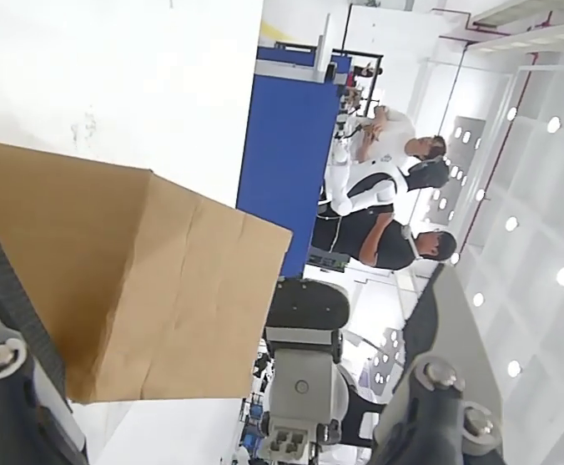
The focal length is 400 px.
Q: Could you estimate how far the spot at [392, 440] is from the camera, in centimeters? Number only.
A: 7.9
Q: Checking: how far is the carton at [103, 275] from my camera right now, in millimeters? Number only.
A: 123
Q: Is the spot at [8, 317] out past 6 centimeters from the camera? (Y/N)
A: Y
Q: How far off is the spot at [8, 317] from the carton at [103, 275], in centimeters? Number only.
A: 4.6
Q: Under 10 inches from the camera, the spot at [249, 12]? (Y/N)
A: N
